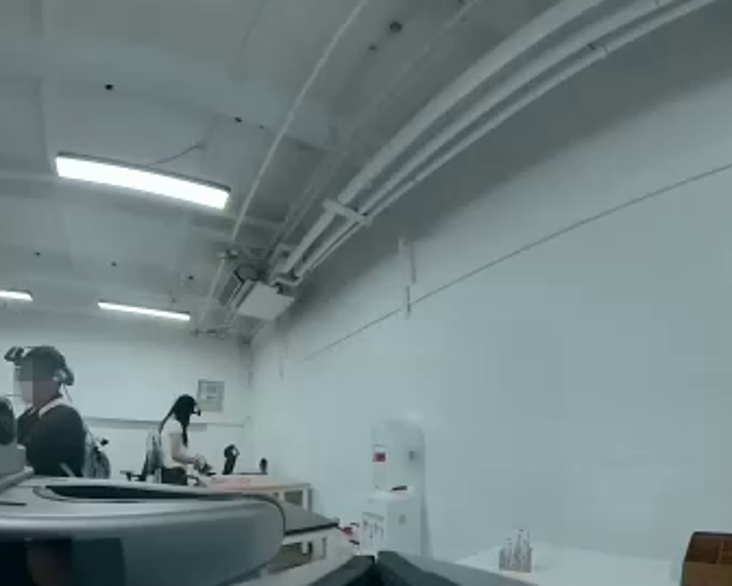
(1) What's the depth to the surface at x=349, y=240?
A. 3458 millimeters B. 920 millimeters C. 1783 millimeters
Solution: A
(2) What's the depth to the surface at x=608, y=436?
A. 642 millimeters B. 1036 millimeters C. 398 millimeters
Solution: B
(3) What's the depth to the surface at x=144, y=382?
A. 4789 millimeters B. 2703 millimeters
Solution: A
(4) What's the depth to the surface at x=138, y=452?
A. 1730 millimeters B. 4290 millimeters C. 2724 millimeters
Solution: B
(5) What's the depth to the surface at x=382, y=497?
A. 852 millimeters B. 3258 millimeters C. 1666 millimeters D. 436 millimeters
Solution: C
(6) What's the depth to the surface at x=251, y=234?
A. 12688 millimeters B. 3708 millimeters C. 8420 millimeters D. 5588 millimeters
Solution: B
